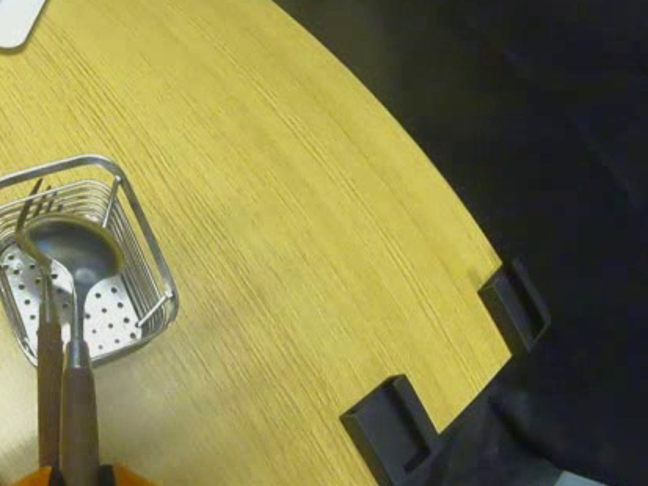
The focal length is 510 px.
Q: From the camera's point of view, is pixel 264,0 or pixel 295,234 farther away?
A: Pixel 264,0 is the more distant one.
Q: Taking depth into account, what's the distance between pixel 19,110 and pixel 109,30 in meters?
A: 0.139 metres
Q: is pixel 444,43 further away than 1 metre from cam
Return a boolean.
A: False
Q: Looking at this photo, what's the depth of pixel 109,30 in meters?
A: Maybe 0.395 metres.
